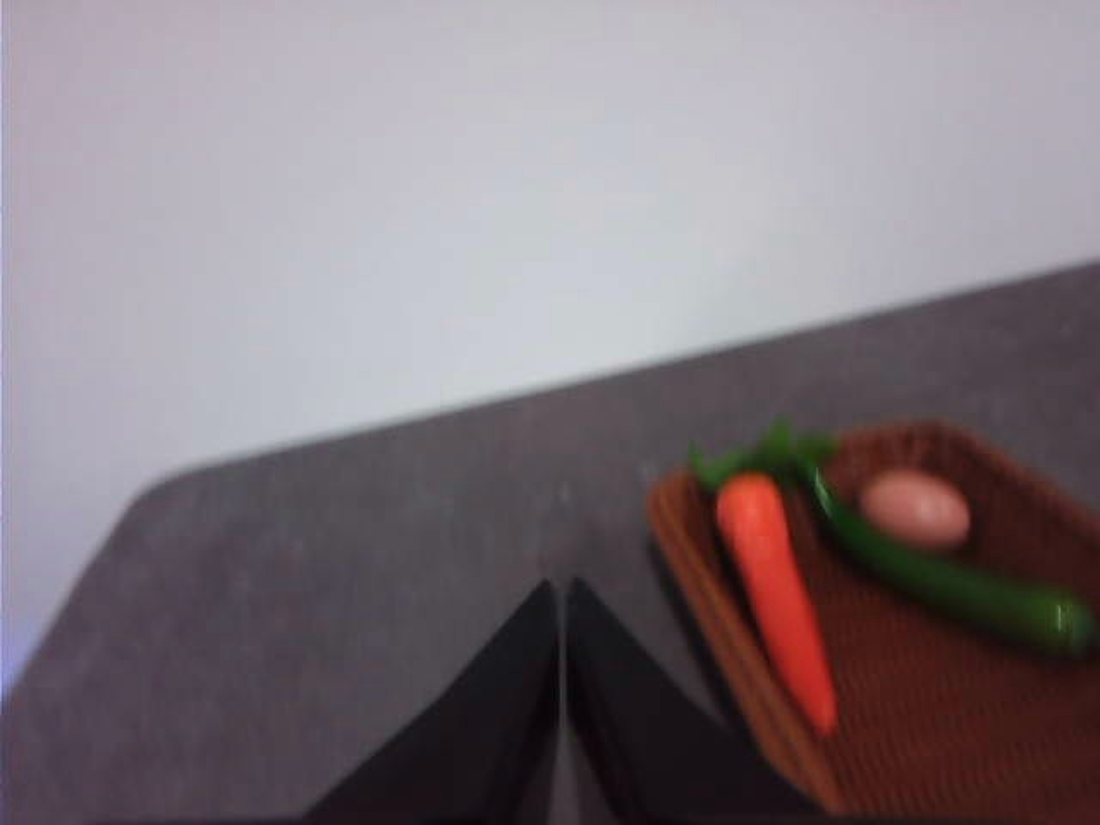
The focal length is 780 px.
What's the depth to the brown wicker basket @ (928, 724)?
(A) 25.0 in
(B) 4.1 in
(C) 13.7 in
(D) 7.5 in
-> C
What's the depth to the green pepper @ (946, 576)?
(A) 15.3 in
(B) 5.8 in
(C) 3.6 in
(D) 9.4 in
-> A
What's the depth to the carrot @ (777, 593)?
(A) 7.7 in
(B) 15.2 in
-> B
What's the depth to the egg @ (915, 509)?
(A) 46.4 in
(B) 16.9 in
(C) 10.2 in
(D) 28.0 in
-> B
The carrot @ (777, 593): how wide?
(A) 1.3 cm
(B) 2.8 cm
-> B
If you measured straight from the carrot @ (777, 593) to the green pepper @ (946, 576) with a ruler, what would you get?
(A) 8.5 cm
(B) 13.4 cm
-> A
